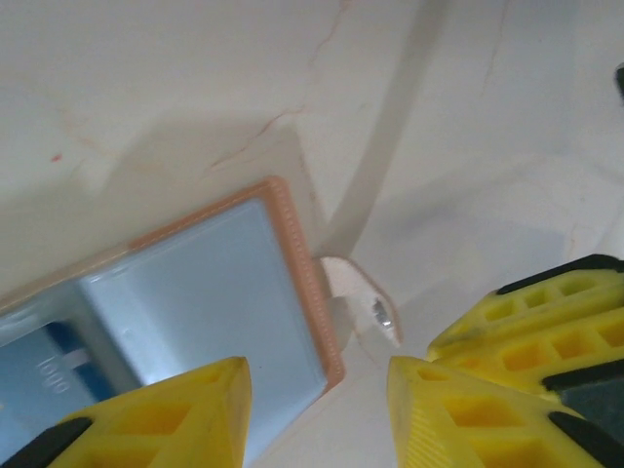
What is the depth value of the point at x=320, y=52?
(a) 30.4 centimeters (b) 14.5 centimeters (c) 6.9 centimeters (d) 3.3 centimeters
b

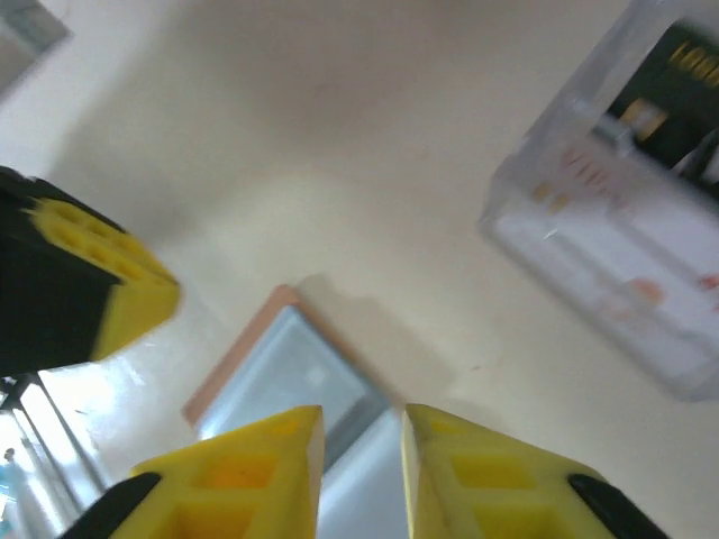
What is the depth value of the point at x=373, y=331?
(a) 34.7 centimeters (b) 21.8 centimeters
b

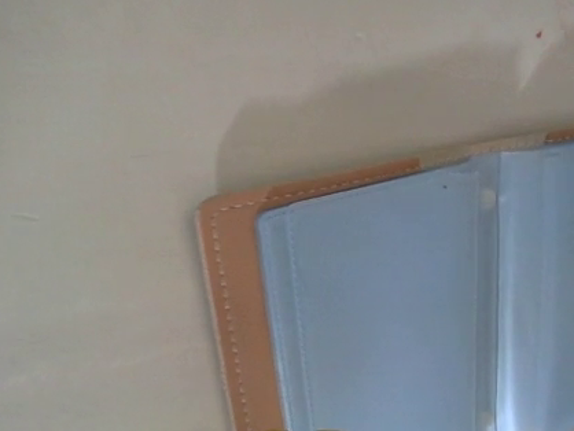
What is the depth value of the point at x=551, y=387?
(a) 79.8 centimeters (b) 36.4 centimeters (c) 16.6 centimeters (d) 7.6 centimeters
c

